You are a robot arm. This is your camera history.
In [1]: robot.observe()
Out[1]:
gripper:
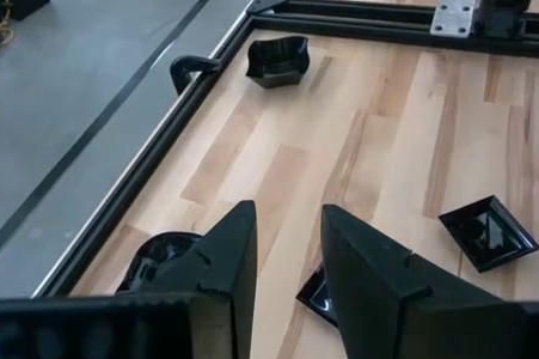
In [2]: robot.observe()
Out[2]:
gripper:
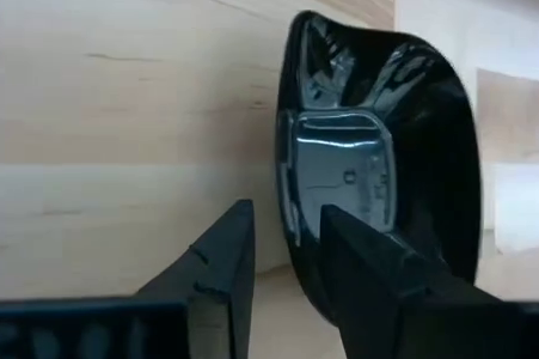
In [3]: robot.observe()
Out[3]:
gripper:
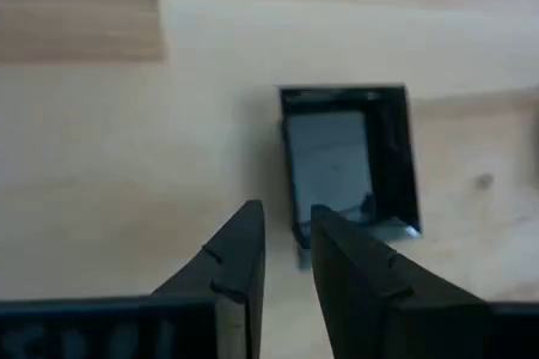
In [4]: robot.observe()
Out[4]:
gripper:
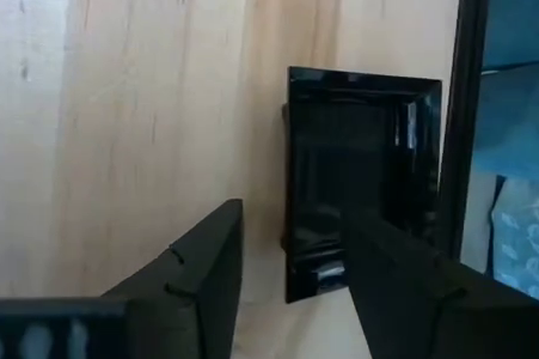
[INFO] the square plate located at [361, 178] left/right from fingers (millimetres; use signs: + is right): +21
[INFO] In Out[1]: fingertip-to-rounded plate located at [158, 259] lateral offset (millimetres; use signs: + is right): -111
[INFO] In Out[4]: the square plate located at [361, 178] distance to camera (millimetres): 116
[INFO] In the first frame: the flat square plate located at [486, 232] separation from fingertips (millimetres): 334
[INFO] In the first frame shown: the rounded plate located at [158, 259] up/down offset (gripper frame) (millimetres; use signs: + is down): +181
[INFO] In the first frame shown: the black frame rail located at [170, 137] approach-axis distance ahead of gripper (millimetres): 400
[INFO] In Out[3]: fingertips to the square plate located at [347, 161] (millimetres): 58
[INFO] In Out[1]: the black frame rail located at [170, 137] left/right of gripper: left
